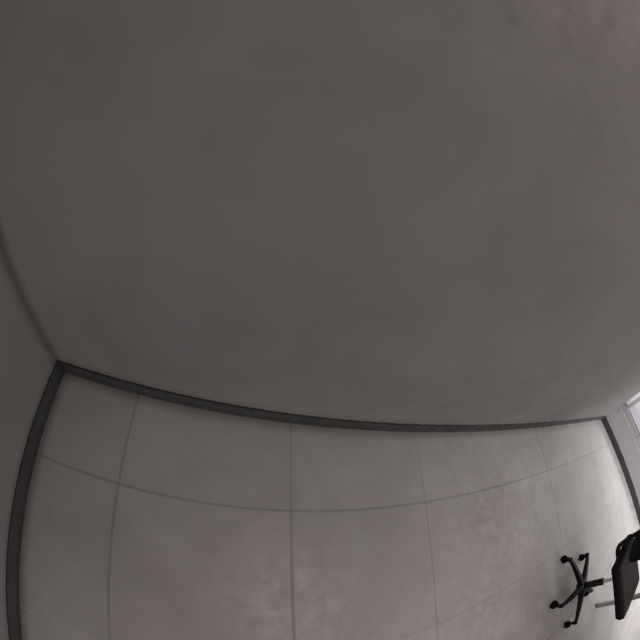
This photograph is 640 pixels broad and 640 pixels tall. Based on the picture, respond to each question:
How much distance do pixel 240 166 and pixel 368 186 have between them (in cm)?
19.3

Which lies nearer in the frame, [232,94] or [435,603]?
[232,94]

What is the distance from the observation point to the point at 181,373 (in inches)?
31.44

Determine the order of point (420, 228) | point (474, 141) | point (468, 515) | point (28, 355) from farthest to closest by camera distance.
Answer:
1. point (468, 515)
2. point (28, 355)
3. point (420, 228)
4. point (474, 141)

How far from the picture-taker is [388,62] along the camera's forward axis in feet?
0.851

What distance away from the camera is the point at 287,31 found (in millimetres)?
226

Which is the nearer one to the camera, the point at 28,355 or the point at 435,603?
the point at 28,355

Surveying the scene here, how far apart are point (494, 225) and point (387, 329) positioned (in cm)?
33.7

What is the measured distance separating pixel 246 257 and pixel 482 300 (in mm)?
524

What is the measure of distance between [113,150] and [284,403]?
866 millimetres

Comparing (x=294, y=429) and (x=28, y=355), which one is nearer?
(x=28, y=355)

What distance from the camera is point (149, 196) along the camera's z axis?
1.270 ft

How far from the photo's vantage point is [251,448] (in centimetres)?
95.5

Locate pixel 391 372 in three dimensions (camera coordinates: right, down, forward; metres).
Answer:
(0.209, 0.154, 0.821)

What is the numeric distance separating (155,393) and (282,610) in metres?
0.872

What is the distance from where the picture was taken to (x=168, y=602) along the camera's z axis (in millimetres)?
489

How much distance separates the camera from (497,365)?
2.754ft

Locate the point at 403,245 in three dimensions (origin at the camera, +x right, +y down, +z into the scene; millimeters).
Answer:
(148, -132, 489)

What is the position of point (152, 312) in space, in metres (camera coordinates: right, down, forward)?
(-0.388, -0.017, 0.594)

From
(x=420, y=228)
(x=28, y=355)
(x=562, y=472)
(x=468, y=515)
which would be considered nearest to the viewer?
(x=420, y=228)

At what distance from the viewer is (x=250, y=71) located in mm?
265

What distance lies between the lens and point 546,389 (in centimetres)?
107.7

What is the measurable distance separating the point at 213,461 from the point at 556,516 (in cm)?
212.4
